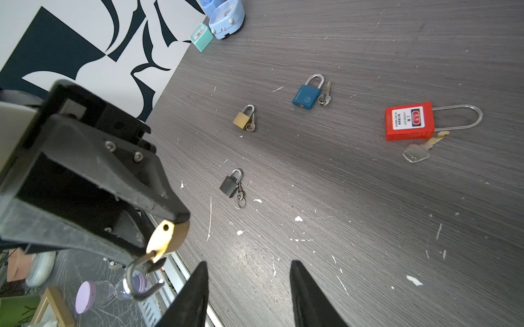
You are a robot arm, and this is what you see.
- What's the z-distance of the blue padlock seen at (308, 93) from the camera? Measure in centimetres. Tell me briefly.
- The blue padlock seen at (308, 93) sits 31.9cm from the camera.
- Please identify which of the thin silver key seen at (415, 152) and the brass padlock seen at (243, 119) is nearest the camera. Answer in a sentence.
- Of the thin silver key seen at (415, 152) and the brass padlock seen at (243, 119), the camera is closer to the thin silver key.
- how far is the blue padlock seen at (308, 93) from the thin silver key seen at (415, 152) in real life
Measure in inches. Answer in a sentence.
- The estimated distance from the blue padlock seen at (308, 93) to the thin silver key seen at (415, 152) is 6.8in.
